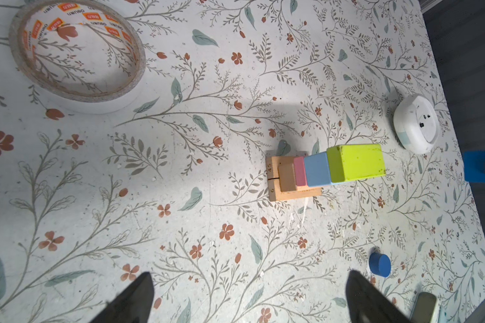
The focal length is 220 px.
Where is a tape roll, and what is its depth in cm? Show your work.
Pixel: (77, 50)
Edges: (60, 104), (92, 0)
Apparent size = sqrt((92 - 60)^2 + (104 - 0)^2) = 109 px
Real size ≈ 9.2 cm
Distance from the camera = focal length * real size / apparent size = 220 * 9.2 / 109 = 18.6 cm
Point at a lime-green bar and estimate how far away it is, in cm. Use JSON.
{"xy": [355, 161], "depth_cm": 19.1}
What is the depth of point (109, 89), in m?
0.204
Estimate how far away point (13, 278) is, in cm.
15.5
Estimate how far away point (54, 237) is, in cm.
16.9
